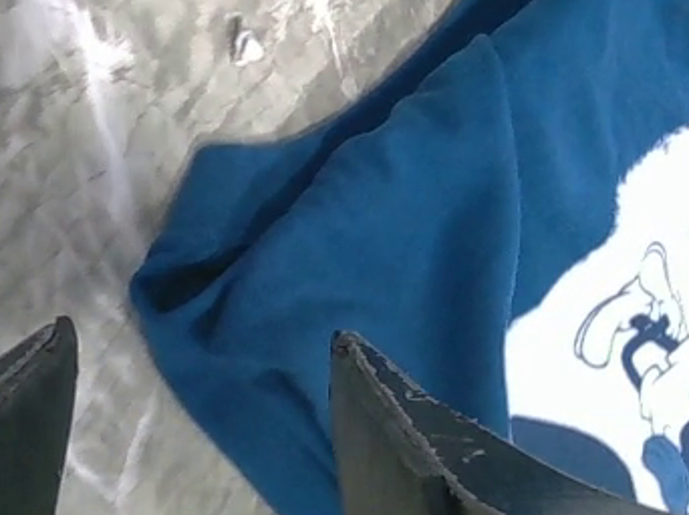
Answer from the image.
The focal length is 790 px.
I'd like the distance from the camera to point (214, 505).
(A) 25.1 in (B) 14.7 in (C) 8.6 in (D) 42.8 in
C

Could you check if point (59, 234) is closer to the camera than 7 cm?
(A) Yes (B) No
B

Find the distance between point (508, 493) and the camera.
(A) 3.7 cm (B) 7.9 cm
B

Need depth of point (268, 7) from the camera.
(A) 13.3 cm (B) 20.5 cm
B

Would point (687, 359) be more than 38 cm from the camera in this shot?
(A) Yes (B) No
B

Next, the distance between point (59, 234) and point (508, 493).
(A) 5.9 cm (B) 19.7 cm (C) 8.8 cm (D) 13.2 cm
D

